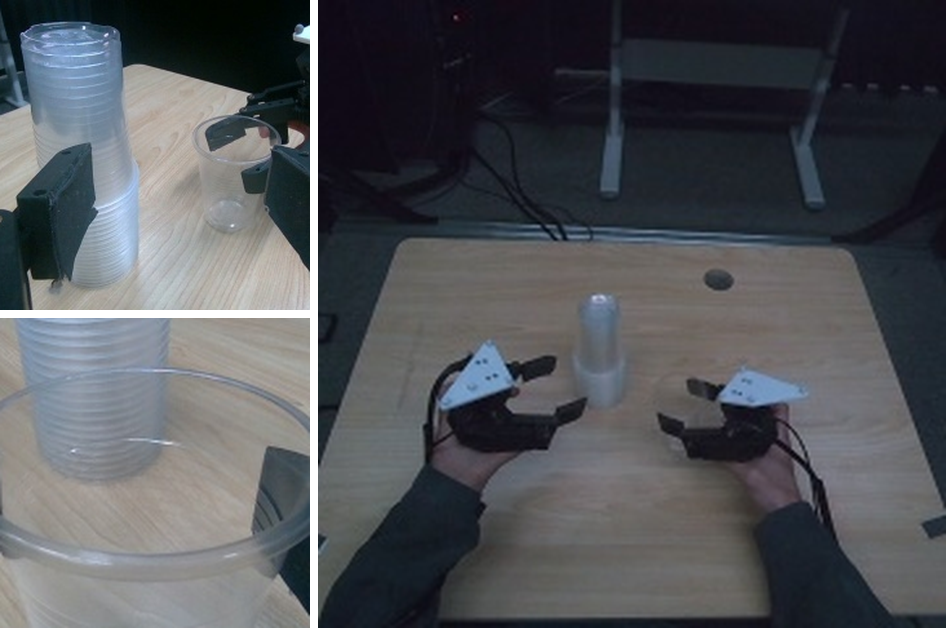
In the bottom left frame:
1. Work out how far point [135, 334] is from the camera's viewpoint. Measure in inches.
6 in
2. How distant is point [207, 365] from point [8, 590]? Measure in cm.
21 cm
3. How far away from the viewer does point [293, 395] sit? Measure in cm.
28 cm
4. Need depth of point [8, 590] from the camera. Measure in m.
0.16 m
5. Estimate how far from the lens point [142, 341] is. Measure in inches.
7 in
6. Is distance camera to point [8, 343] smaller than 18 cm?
No
